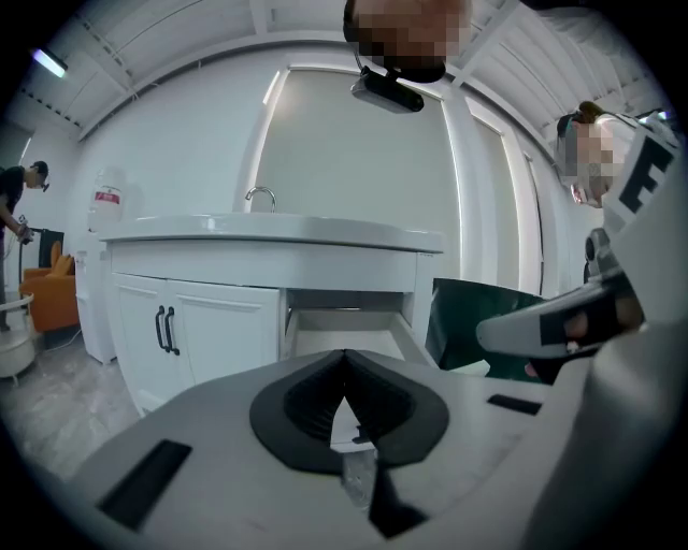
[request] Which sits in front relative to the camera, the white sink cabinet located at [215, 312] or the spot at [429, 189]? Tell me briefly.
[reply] Looks like the white sink cabinet located at [215, 312].
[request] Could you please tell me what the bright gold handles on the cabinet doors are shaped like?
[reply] The handles are actually black rather than gold, and they are slim, curved vertical pulls.
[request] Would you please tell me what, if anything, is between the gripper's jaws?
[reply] Something pale and partly translucent shows between the dark jaws, but I can't tell whether it is actually being held.
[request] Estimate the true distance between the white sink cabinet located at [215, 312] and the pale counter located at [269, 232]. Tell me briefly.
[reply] approx 206 mm
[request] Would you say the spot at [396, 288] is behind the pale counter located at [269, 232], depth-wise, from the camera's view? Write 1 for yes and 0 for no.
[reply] 1
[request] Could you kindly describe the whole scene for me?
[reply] This is a fisheye view of a bright indoor space with white walls, seen from above a gripper with dark jaws. A white cabinet unit stands ahead, and there are people on both sides of the view. An orange seat and a water dispenser are visible towards the left.
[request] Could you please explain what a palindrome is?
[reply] A palindrome is a word or phrase that reads the same forwards and backwards, such as "level".
